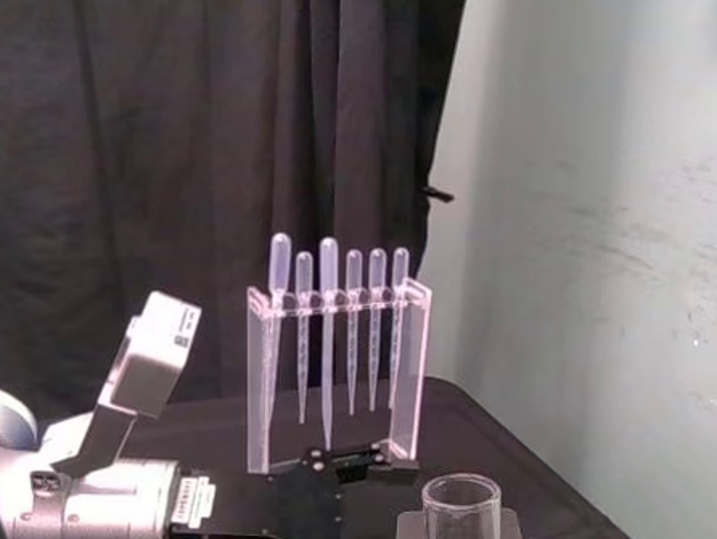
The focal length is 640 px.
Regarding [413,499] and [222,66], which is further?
[222,66]

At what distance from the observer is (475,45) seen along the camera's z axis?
1.30 m

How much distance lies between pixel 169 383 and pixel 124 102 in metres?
0.94

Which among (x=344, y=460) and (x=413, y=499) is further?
(x=413, y=499)

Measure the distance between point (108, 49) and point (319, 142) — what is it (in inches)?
15.34

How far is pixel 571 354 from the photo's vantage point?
1025mm

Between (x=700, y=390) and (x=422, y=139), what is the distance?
0.66 metres

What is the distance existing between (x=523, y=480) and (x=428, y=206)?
2.381 ft

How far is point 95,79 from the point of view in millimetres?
1096

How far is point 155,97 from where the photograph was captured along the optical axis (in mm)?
1113

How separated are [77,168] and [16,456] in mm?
869

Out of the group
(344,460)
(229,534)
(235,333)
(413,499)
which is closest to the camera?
(229,534)

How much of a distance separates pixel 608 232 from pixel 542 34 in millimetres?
376

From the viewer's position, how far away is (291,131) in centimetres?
101.1

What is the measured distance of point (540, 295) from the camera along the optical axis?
1.11 m

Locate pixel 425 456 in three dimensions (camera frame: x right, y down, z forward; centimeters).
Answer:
(7.0, 19.6, 65.0)

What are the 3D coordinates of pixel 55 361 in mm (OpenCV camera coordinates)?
(-554, 170, 1207)

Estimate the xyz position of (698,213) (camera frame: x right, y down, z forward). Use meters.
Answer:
(0.431, -0.072, 0.768)

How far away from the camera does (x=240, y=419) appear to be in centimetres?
70.6

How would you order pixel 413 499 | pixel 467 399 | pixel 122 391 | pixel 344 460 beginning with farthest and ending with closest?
1. pixel 467 399
2. pixel 413 499
3. pixel 344 460
4. pixel 122 391

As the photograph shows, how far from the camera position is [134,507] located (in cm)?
34.7

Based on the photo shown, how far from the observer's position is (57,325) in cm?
119.1

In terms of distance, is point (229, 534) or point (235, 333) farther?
point (235, 333)
